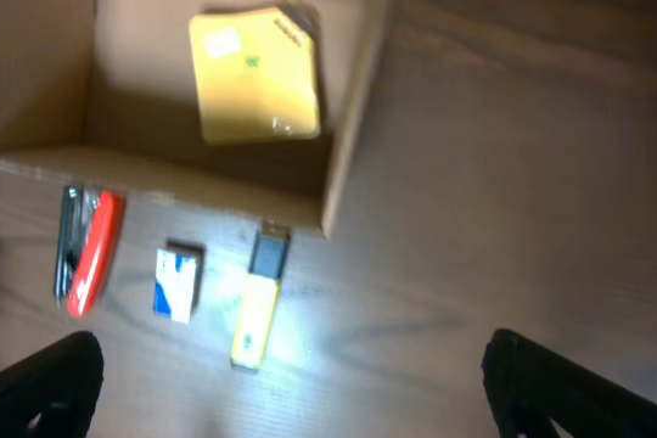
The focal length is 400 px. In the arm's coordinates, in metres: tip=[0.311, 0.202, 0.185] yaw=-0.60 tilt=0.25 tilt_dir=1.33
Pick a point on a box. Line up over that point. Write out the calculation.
Box: pixel (79, 93)
Going straight down, the gripper lands at: (314, 211)
Offset right in the image ≈ -0.164 m
Offset up in the image ≈ 0.084 m
Image right, in the arm's axes = (cos(yaw), sin(yaw)) = (cos(-0.60), sin(-0.60)) = (0.825, -0.565)
Image up, in the arm's axes = (-sin(yaw), cos(yaw)) = (0.565, 0.825)
Move = offset right × image right + offset up × image up = -0.164 × (0.825, -0.565) + 0.084 × (0.565, 0.825) = (-0.088, 0.162) m
Target = tip + move = (0.311, 0.202) + (-0.088, 0.162) = (0.223, 0.364) m
Length of the move = √((-0.088)² + 0.162²) = 0.184 m
Already lined up (within 0.02 m)? 0.184 ≥ 0.02, so no
